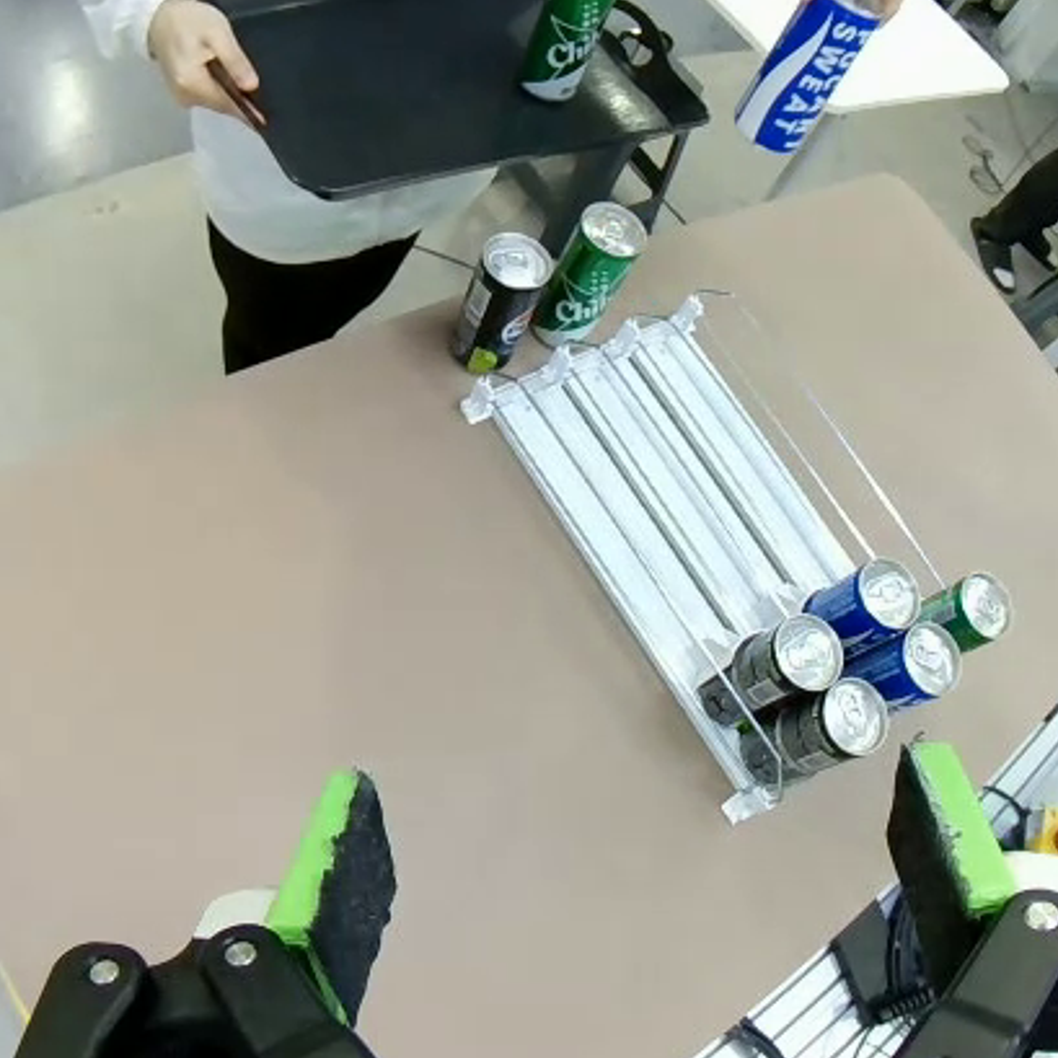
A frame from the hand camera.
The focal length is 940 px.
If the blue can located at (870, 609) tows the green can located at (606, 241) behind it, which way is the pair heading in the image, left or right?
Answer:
right
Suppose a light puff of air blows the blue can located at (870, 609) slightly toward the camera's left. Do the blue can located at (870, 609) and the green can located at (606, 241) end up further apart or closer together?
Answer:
closer together
